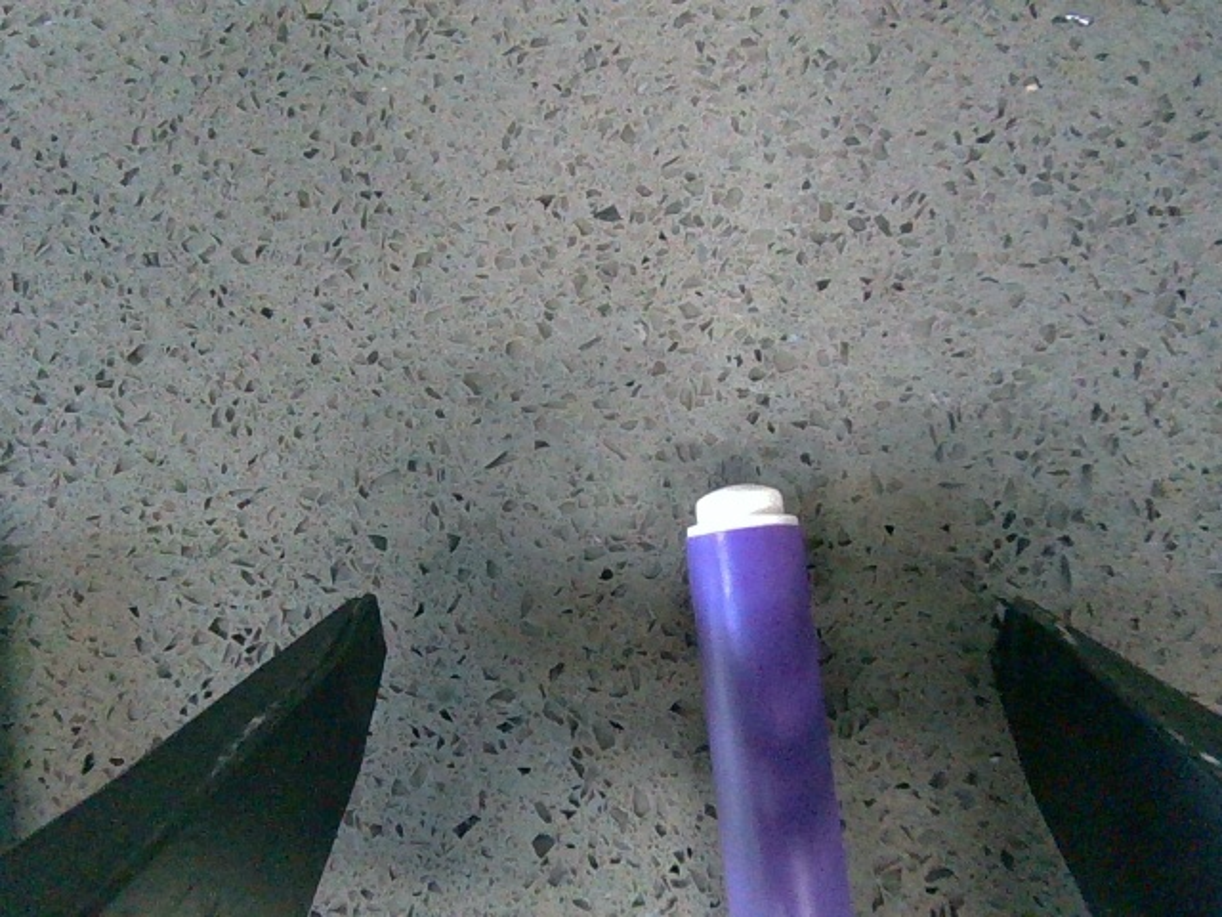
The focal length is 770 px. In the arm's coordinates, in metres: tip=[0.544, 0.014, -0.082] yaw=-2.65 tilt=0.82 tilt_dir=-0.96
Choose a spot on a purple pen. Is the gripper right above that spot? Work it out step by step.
Purple pen: pixel (764, 726)
Spot straight below the gripper: (677, 629)
Offset right in the picture: about 0.010 m
Offset up in the picture: about -0.012 m
Picture right, in the arm's axes = (cos(yaw), sin(yaw)) = (cos(-2.65), sin(-2.65)) = (-0.882, -0.472)
Picture up, in the arm's axes = (-sin(yaw), cos(yaw)) = (0.472, -0.882)
Move = offset right * picture right + offset up * picture up = 0.010 * (-0.882, -0.472) + (-0.012) * (0.472, -0.882) = (-0.014, 0.006) m
Target = tip + move = (0.544, 0.014) + (-0.014, 0.006) = (0.530, 0.020) m
Length of the move = sqrt((-0.014)^2 + 0.006^2) = 0.015 m
Lined up (within 0.02 m)? 0.015 < 0.02, so yes
